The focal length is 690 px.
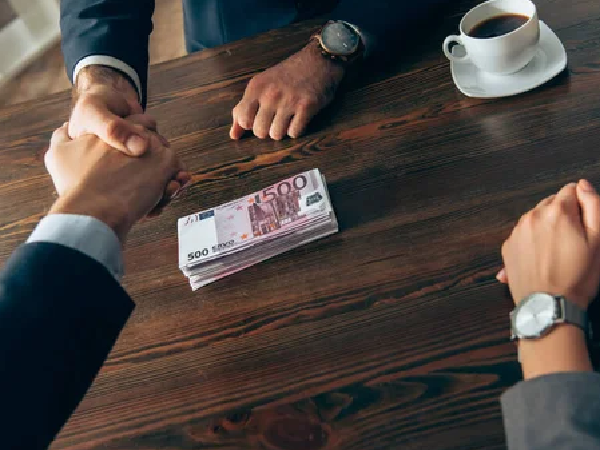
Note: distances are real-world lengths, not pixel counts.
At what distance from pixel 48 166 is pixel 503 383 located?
83 cm

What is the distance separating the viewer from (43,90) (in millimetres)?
3204

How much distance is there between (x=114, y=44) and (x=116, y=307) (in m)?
0.64

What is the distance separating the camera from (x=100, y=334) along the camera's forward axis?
88 cm

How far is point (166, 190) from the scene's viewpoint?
3.69ft

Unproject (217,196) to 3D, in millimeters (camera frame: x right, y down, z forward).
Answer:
(-135, -46, 1128)

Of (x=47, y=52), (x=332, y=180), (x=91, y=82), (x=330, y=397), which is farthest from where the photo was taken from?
(x=47, y=52)

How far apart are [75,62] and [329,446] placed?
92 cm

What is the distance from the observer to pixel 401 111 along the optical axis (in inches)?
44.7

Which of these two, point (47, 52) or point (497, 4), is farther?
point (47, 52)

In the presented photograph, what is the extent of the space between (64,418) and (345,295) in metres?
0.38

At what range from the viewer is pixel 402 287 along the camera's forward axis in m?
0.90

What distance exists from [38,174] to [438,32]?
2.59ft

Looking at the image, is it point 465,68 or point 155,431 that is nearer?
point 155,431

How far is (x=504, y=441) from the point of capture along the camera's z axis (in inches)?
29.4

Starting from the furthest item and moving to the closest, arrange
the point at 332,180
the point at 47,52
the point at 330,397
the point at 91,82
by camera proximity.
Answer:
the point at 47,52 > the point at 91,82 > the point at 332,180 > the point at 330,397

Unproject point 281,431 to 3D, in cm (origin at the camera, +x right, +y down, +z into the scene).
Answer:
(-2, 25, 82)

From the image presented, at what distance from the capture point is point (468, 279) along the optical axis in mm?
878

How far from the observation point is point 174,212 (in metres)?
1.14

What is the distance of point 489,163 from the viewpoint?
0.99 m

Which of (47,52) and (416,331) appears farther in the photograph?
(47,52)

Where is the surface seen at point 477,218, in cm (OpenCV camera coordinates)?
(25, -1, 94)

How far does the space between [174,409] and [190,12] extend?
108 cm
